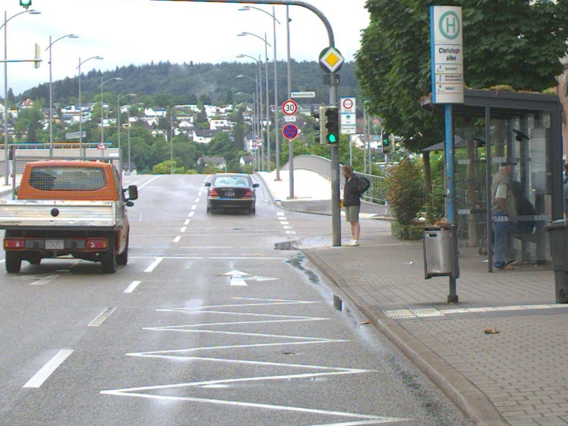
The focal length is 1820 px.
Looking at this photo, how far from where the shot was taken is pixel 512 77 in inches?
1292

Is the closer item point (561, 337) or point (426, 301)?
point (561, 337)

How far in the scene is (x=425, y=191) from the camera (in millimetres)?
43274

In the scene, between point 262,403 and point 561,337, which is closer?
point 262,403

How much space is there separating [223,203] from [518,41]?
30.5 metres

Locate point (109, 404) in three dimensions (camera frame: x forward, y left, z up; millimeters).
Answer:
(12570, 1201, -1313)

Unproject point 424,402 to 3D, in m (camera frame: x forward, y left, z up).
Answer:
(12.79, -0.98, -1.32)

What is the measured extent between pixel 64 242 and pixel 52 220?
428 millimetres

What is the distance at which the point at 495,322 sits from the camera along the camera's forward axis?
59.4ft

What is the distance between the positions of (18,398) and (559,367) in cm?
410

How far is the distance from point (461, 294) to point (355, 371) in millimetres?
9075

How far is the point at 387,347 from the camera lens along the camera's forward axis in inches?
668

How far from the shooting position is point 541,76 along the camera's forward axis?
32924 millimetres

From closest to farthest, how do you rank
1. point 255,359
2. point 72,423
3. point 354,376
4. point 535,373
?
point 72,423, point 535,373, point 354,376, point 255,359

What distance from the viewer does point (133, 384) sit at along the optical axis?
45.1 ft

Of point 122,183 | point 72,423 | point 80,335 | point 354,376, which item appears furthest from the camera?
point 122,183

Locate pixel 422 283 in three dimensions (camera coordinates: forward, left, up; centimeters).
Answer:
(2630, -199, -100)

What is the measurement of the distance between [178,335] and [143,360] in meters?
2.45

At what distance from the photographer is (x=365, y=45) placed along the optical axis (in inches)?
1623

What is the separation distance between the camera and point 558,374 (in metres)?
13.6

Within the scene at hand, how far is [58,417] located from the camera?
11813 mm

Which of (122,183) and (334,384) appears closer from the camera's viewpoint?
(334,384)

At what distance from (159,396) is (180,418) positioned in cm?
99
